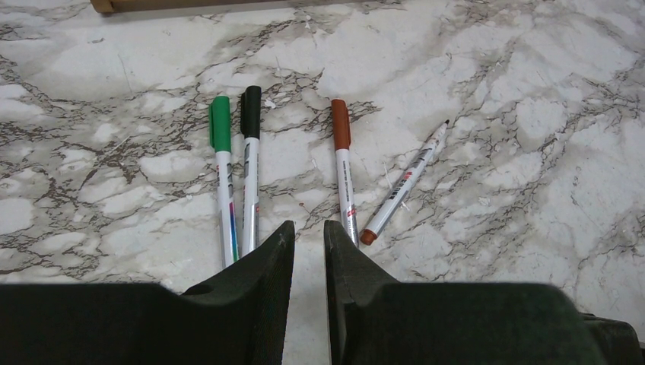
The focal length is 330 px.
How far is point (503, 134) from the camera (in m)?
0.303
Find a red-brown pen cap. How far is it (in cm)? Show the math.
Position in the image: (339, 106)
Edge pixels: (339, 99), (343, 149)
Size in the image = √((343 - 339)² + (149 - 99)²) = 50 px
Real size ≈ 4.0 cm
Depth = focal length × real size / size in the image = 330 × 4.0 / 50 = 26.4 cm
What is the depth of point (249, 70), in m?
0.255
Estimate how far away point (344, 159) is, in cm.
24.1
